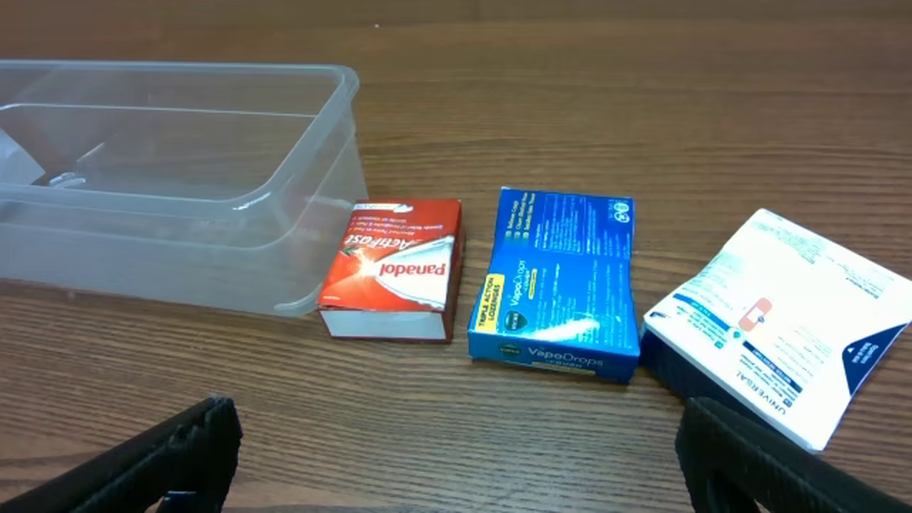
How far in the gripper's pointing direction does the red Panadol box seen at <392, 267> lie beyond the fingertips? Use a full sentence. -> Along the gripper's pointing direction, the red Panadol box seen at <392, 267> lies ahead of the fingertips by 15.7 centimetres.
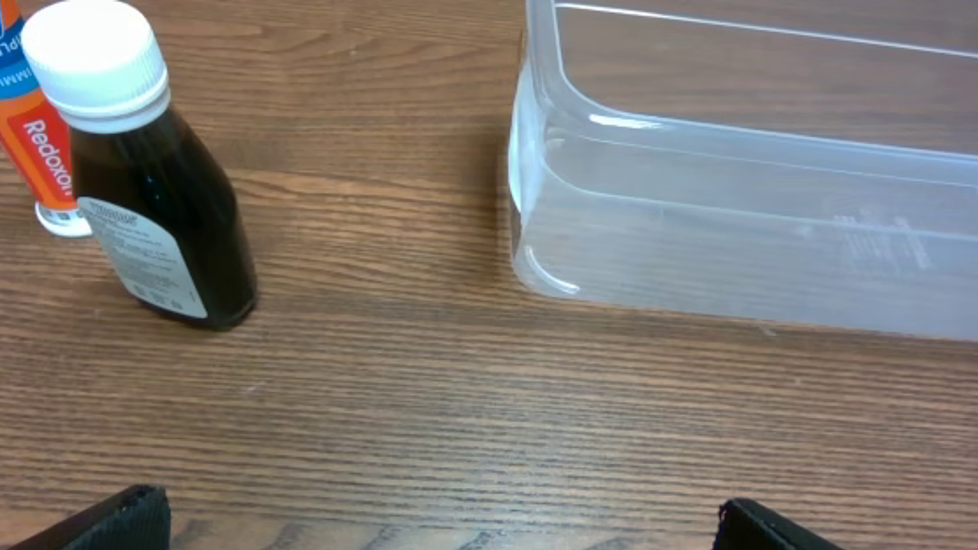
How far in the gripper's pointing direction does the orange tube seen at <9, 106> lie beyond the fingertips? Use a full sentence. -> Along the gripper's pointing direction, the orange tube seen at <9, 106> lies ahead of the fingertips by 13.3 centimetres.
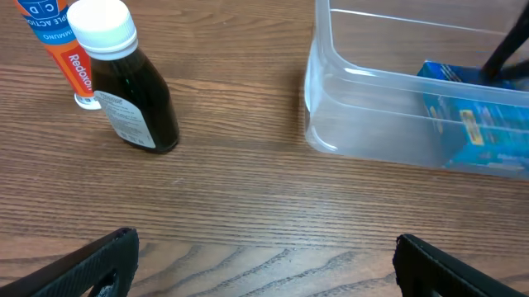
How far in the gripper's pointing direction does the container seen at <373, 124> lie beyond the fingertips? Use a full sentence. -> Along the gripper's pointing direction, the container seen at <373, 124> lies ahead of the fingertips by 11.8 centimetres.
